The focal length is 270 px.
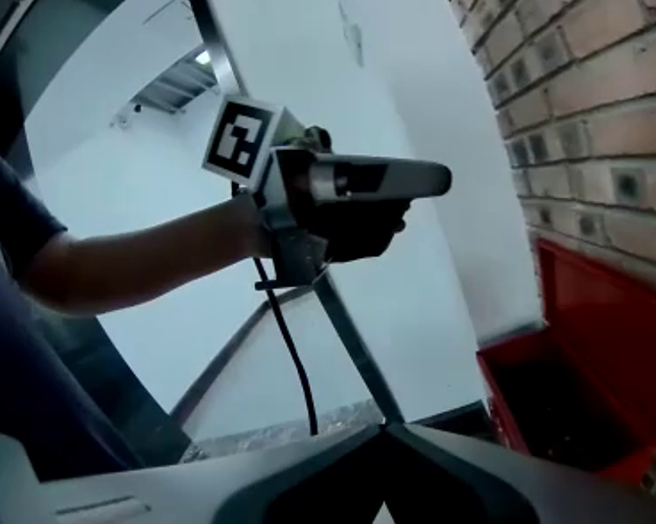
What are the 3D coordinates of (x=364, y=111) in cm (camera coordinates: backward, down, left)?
(-64.3, -38.2, -7.9)

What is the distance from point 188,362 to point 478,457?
9.774 feet

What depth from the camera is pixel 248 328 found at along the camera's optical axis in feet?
11.987

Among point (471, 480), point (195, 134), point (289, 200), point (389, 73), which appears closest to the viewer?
point (471, 480)

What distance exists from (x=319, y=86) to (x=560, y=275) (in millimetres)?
706

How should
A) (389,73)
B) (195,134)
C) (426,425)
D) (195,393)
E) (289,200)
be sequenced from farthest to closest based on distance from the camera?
1. (195,134)
2. (195,393)
3. (426,425)
4. (389,73)
5. (289,200)

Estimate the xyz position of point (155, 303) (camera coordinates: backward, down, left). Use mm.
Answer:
(-2463, 362, 1667)

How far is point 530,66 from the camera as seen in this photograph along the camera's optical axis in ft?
0.901

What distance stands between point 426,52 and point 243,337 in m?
3.575

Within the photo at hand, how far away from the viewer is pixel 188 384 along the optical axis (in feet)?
7.767

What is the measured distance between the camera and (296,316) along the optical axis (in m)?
3.413

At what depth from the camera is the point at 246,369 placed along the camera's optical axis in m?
2.580

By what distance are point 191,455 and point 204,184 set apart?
11.559 feet

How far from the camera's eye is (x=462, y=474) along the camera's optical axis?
0.053 m

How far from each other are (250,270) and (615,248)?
4263 millimetres

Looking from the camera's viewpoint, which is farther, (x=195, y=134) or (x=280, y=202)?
(x=195, y=134)

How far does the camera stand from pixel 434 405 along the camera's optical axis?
0.851 metres

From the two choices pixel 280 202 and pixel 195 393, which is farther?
pixel 195 393

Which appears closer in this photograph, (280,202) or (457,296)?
(280,202)

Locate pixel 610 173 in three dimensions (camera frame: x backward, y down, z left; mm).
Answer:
(-206, -118, -321)

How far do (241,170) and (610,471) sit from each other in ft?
1.652

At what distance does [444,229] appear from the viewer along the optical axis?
0.528 metres

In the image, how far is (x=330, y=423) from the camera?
1351 millimetres
